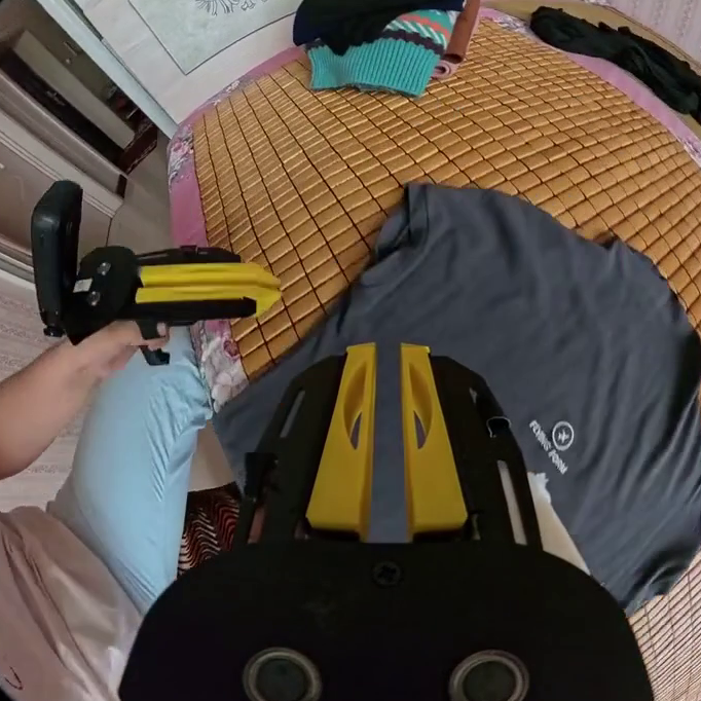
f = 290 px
Prompt: How do pixel (310, 266) and pixel (284, 467) compare, which is closer to the camera?
Response: pixel (284, 467)

Prompt: the depth at pixel (147, 397), in inches?
Response: 13

Prompt: the depth at pixel (389, 463), in inches?
Response: 10

Prompt: I want the one farther from the camera, pixel (340, 188) or pixel (603, 267).
Response: pixel (340, 188)

Prompt: I want to know how far pixel (561, 186) is from the camera. Answer in inches.
Response: 10

Prompt: Quick check: how far is pixel (340, 188) from pixel (561, 186), in inches?
Response: 11

